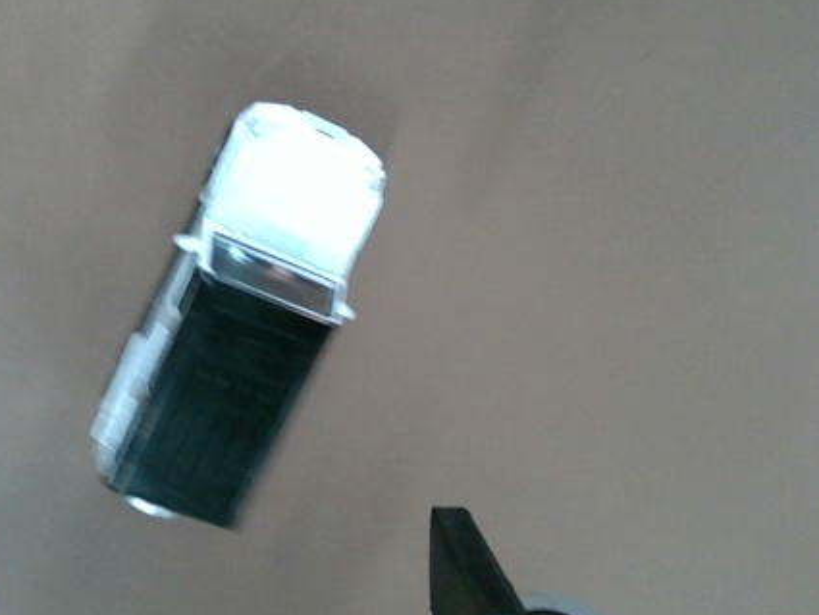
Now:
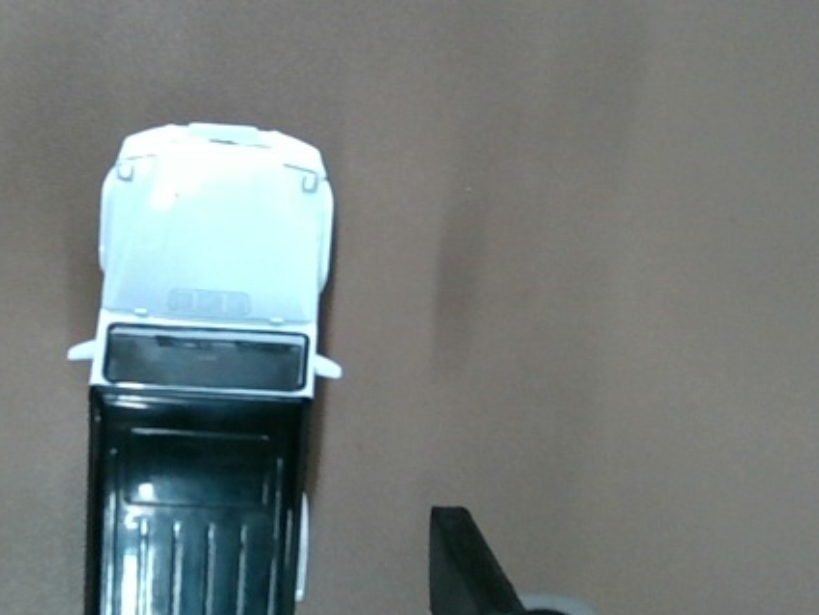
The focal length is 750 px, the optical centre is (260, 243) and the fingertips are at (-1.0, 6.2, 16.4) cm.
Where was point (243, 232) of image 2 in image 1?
[318, 200]
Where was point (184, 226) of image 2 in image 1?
[280, 181]
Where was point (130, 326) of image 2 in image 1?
[224, 237]
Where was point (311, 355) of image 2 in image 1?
[339, 300]
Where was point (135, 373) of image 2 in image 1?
[225, 269]
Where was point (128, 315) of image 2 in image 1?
[225, 229]
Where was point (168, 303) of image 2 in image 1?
[253, 230]
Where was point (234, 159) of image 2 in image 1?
[328, 148]
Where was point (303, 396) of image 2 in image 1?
[330, 321]
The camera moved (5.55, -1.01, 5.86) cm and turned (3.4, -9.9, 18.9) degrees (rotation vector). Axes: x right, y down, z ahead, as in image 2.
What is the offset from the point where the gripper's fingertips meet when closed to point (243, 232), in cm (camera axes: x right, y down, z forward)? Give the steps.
Same point in image 1: (318, 200)
Lens distortion: small
Without the rotation = (318, 200) rotated by (-3.4, 9.9, -18.9) degrees = (438, 205)
Disparity in x = 438 - 243 = 195 px
Pixels from centre = 438 - 260 = 178 px
Depth = (focal length × move right - pixels from centre × move ahead) / disparity = (750 × 5.55 - 178 × 5.86) / 195 = (4162.5 - 1043.08) / 195 = 3119.42 / 195 = 16.0 cm
Right of the camera = (x - centre x) × depth / focal length = (243 - 260) × 16.0 / 750 = -0.4 cm
Down from the camera = (y - centre y) × depth / focal length = (232 - 243) × 16.0 / 750 = -0.2 cm
From the fingertips = (right, down, depth) - fingertips = (-0.4, -0.2, 16.0) - (-1.0, 6.2, 16.4) = (0.6, -6.4, -0.4) cm
Between the fingers? no
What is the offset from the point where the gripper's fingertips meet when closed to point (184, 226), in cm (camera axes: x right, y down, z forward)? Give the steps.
Same point in image 1: (280, 181)
Lens distortion: small
Without the rotation = (280, 181) rotated by (-3.4, 9.9, -18.9) degrees = (395, 200)
Disparity in x = 395 - 184 = 211 px
Pixels from centre = 395 - 260 = 135 px
Depth = (focal length × move right - pixels from centre × move ahead) / disparity = (750 × 5.55 - 135 × 5.86) / 211 = (4162.5 - 791.1) / 211 = 3371.4 / 211 = 16.0 cm
Right of the camera = (x - centre x) × depth / focal length = (184 - 260) × 16.0 / 750 = -1.6 cm
Down from the camera = (y - centre y) × depth / focal length = (226 - 243) × 16.0 / 750 = -0.4 cm
From the fingertips = (right, down, depth) - fingertips = (-1.6, -0.4, 16.0) - (-1.0, 6.2, 16.4) = (-0.6, -6.6, -0.4) cm
Between the fingers? no
